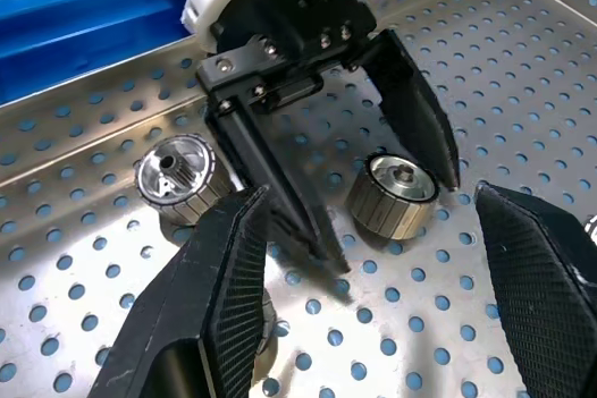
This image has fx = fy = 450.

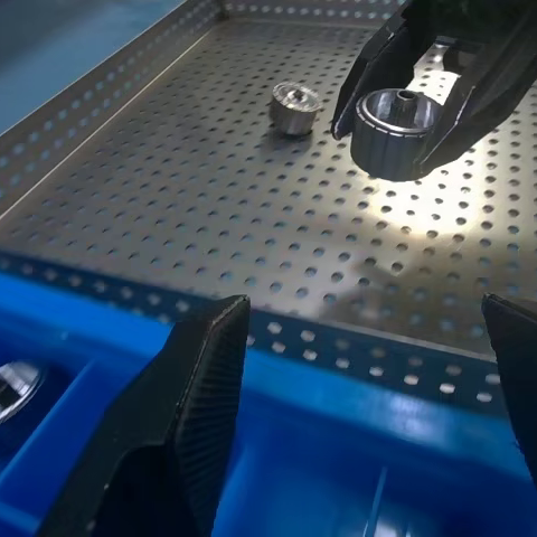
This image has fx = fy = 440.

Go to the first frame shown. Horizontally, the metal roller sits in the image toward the right.
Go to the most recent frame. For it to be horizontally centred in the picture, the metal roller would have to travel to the left.
